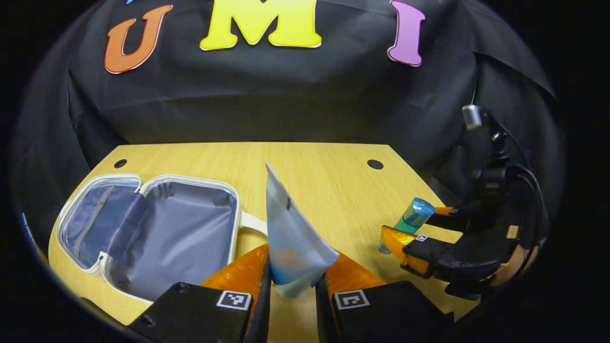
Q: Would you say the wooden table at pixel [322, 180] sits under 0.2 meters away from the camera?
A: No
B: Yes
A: A: No
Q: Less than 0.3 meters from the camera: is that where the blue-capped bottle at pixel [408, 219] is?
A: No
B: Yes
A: B: Yes
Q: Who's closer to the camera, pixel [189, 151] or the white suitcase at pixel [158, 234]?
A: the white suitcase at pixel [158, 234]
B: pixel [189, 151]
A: A: the white suitcase at pixel [158, 234]
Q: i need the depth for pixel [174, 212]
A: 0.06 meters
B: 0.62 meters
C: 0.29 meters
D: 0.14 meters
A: C: 0.29 meters
